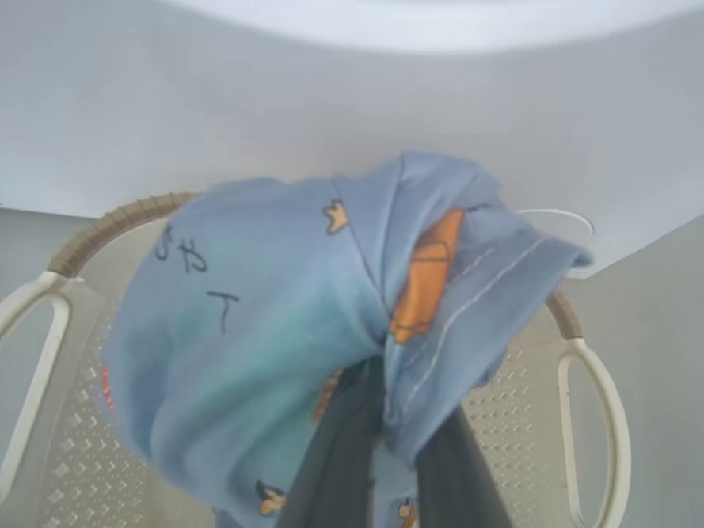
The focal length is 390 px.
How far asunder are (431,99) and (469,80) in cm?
2.1

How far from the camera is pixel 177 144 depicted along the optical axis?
243 mm

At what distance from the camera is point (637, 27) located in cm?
15.1

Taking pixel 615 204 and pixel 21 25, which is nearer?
pixel 21 25

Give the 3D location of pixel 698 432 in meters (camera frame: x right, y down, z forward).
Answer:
(0.372, 0.181, 0.355)

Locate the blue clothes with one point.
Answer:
(255, 338)

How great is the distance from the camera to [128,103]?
21.6cm

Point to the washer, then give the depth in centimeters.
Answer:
(407, 115), 20.8 centimeters

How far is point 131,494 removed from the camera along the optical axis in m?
0.257

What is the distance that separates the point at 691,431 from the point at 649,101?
1.239 ft

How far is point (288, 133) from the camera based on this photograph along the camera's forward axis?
0.228m

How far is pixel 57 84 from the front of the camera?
207 millimetres

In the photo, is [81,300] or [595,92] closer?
[595,92]

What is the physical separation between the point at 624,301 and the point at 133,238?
1.534 ft

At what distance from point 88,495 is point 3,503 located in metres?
0.054

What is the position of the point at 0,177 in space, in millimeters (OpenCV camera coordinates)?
(-233, -57, 286)

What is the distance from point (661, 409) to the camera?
1.183 ft

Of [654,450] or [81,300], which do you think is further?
[654,450]

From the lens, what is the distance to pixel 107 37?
18.2cm
